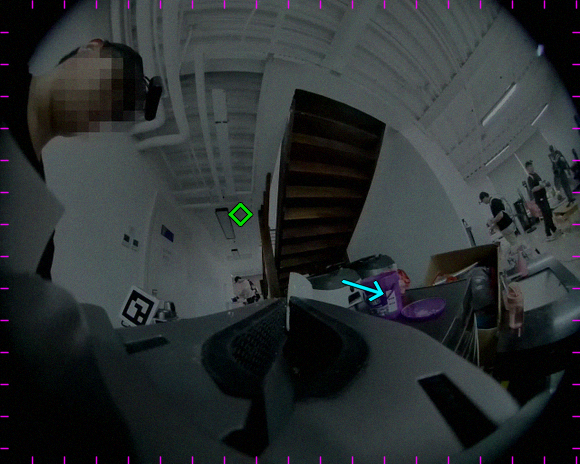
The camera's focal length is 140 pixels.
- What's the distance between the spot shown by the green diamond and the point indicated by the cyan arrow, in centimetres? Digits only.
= 276
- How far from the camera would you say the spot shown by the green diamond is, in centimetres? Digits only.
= 277
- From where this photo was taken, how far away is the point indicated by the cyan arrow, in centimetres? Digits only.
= 42
